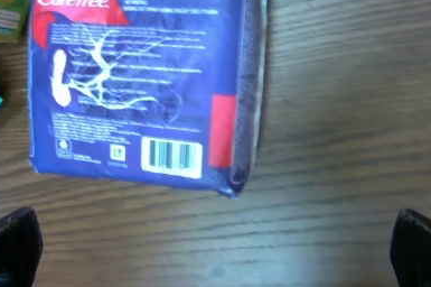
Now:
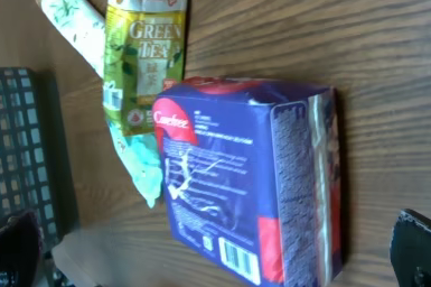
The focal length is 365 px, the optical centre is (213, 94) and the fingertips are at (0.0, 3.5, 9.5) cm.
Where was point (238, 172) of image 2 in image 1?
[193, 48]
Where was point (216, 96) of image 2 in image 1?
out of view
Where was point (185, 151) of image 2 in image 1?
[100, 37]
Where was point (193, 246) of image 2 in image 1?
[86, 166]
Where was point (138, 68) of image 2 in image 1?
out of view
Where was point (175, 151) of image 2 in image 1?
[82, 38]
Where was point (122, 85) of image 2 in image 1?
out of view
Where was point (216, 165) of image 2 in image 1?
[160, 44]
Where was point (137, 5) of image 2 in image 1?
out of view
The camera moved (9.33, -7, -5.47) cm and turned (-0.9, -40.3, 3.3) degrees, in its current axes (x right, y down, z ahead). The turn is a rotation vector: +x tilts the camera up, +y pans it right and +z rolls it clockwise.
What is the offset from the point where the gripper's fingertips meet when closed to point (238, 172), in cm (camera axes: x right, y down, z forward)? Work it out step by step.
Same point in image 1: (193, 48)
Lens distortion: small
With the camera's turn undone = (193, 48) rotated by (0.9, 40.3, -3.3) degrees = (486, 22)
Shift in x = 486 − 238 = 248 px
Pixels from centre = 486 − 213 = 273 px
Depth = (focal length × move right − pixels from centre × move ahead) / shift = (365 × 9.33 − 273 × (-5.47)) / 248 = (3405.45 − (-1493.31)) / 248 = 4898.76 / 248 = 19.8 cm
Right of the camera = (x − centre x) × depth / focal length = (238 − 213) × 19.8 / 365 = 1.4 cm
Down from the camera = (y − centre y) × depth / focal length = (172 − 94) × 19.8 / 365 = 4.2 cm
From the fingertips = (right, down, depth) − fingertips = (1.4, 4.2, 19.8) − (0.0, 3.5, 9.5) = (1.4, 0.7, 10.3) cm
If I closed now, would that point be between the fingertips? no
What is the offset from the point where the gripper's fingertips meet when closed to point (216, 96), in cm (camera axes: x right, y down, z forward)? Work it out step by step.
Same point in image 1: out of view, so can't triangulate
Depth ≈ 20.7 cm
Right of the camera = (x − centre x) × depth / focal length = (216 − 213) × 20.7 / 365 = 0.2 cm
Down from the camera = (y − centre y) × depth / focal length = (96 − 94) × 20.7 / 365 = 0.1 cm
From the fingertips = (right, down, depth) − fingertips = (0.2, 0.1, 20.7) − (0.0, 3.5, 9.5) = (0.2, -3.4, 11.2) cm
If I closed now, would that point be between the fingertips? no
